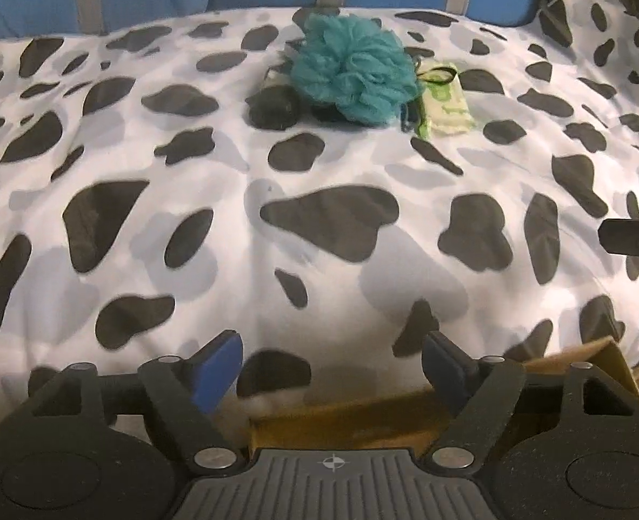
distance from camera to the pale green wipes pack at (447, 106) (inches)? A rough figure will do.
15 in
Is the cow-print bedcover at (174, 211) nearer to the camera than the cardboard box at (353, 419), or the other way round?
the cardboard box
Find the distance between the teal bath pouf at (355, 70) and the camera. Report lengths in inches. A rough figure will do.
13 in
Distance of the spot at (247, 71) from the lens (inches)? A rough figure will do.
18 in
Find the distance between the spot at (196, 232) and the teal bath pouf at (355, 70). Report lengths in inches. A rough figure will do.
8 in
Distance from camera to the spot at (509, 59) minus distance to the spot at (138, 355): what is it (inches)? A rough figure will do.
10 in
